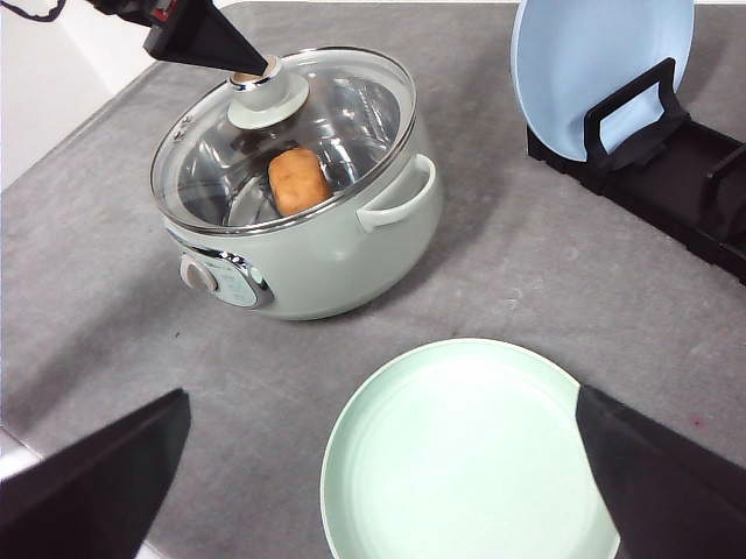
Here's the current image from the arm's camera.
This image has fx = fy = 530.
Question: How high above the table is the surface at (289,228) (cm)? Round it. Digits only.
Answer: 13

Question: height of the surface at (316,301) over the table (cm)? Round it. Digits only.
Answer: 5

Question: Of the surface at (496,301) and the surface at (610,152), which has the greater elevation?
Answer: surface at (610,152)

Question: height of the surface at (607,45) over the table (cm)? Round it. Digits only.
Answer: 9

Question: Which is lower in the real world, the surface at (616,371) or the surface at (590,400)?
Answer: surface at (616,371)

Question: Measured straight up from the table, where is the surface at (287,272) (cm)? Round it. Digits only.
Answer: 9

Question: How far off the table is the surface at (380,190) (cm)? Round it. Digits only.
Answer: 12

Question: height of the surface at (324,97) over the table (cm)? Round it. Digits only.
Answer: 11

